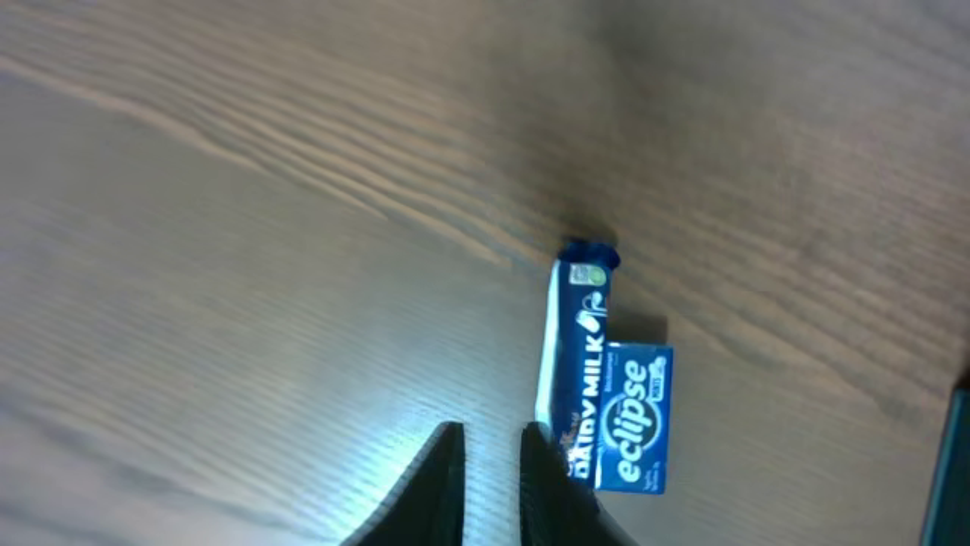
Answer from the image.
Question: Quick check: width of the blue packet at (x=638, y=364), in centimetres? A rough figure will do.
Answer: 4 centimetres

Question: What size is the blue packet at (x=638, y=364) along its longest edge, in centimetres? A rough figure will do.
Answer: 8 centimetres

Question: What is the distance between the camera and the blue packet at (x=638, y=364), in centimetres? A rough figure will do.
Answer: 25 centimetres

